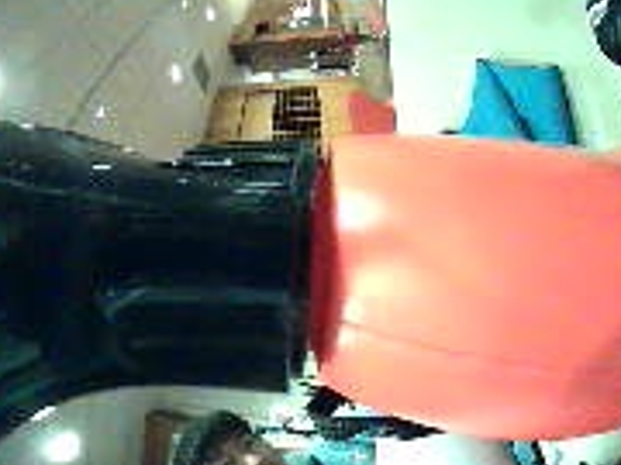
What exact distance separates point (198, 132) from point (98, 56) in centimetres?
246.6

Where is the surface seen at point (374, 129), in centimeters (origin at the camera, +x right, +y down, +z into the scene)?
(40.9, -63.2, 157.0)

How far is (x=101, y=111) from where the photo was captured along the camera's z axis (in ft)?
6.573

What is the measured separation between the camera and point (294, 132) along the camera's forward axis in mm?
4449

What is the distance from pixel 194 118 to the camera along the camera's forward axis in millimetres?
4023

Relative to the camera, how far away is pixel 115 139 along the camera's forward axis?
2.281m

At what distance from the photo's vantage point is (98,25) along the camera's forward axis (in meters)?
1.628

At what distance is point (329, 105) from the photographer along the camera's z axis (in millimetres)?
4477

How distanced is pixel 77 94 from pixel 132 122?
2.886ft

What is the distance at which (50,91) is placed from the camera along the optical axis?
4.357 ft

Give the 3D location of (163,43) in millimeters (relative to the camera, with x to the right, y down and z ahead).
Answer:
(-2005, -2634, 2774)

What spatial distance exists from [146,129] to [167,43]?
1.415m

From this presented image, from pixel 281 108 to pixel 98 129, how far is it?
3360mm

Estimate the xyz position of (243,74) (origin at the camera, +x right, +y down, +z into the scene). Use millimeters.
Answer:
(-1506, -3696, 5394)

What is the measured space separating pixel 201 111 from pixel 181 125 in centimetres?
83.1

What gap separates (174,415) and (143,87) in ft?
14.445

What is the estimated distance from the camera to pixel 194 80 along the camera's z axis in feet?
12.500

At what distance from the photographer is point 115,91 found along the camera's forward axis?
6.999 feet
